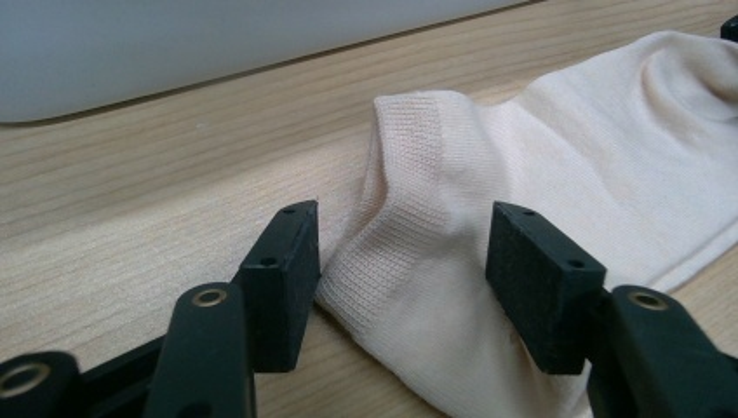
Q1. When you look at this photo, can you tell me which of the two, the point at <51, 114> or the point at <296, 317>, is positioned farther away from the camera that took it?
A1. The point at <51, 114>

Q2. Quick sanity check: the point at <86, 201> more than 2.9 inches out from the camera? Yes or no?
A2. Yes

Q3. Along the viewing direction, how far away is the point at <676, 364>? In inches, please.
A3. About 1.9 inches

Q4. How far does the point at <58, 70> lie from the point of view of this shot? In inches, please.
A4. About 4.3 inches

